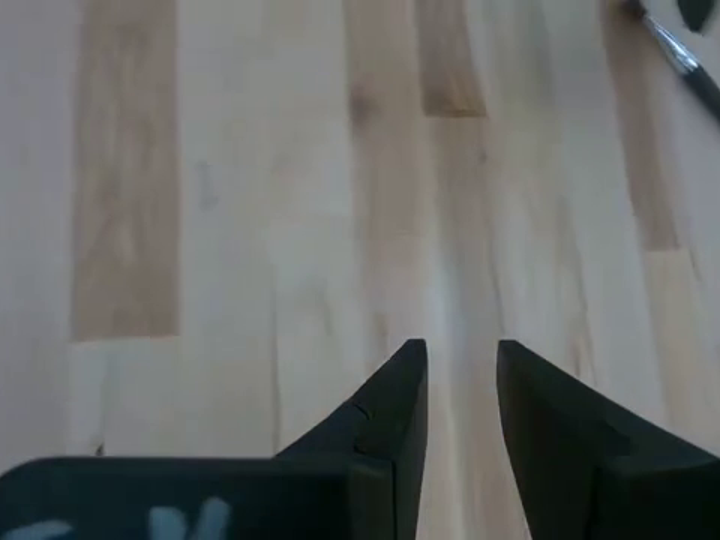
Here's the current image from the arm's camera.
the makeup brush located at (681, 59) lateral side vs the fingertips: Right
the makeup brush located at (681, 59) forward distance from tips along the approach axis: 28cm
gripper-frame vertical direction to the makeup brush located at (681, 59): Up
